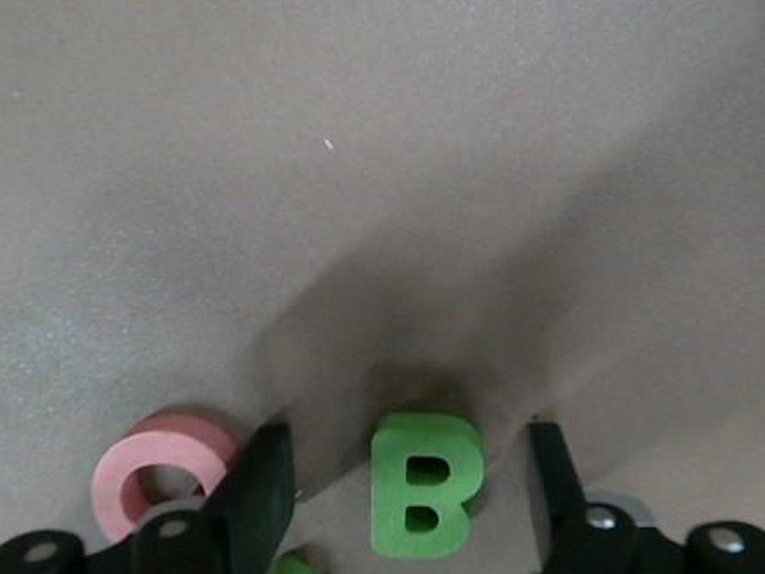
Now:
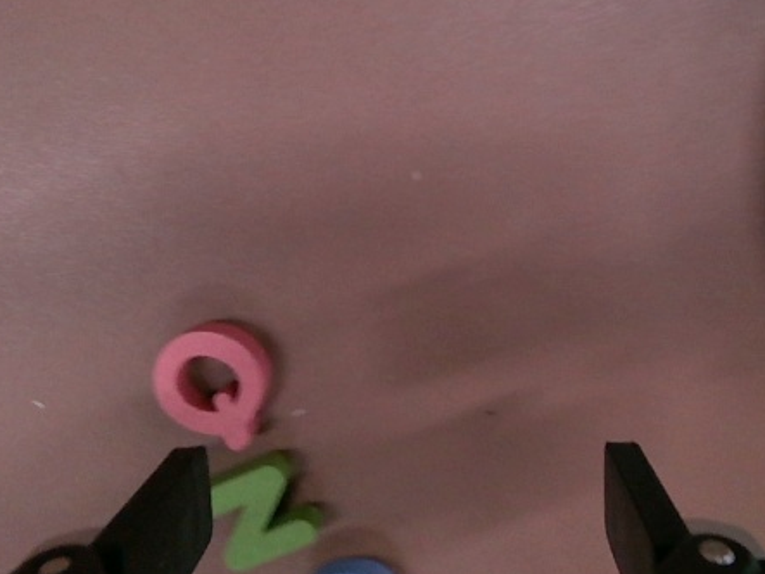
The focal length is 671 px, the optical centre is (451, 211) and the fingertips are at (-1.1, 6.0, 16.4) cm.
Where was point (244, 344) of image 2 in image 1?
[196, 437]
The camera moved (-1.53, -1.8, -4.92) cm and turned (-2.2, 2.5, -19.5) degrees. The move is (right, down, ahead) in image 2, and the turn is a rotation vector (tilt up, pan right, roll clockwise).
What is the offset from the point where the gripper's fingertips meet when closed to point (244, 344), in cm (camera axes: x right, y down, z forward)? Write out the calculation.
In image 1: (196, 437)
Lens distortion: small
Without the rotation = (196, 437) rotated by (2.2, -2.5, 19.5) degrees = (107, 310)
Shift in x = 107 - 244 = -137 px
Pixels from centre = 107 - 451 = -344 px
Depth = (focal length · move right - pixels from centre · move ahead) / shift = (671 · (-1.53) - (-344) · (-4.92)) / (-137) = (-1026.63 - 1692.48) / (-137) = -2719.11 / (-137) = 19.8 cm
Right of the camera = (x - centre x) · depth / focal length = (244 - 451) · 19.8 / 671 = -6.1 cm
Down from the camera = (y - centre y) · depth / focal length = (344 - 211) · 19.8 / 671 = 3.9 cm
From the fingertips = (right, down, depth) - fingertips = (-6.1, 3.9, 19.8) - (-1.1, 6.0, 16.4) = (-5.0, -2.1, 3.4) cm
Between the fingers? no
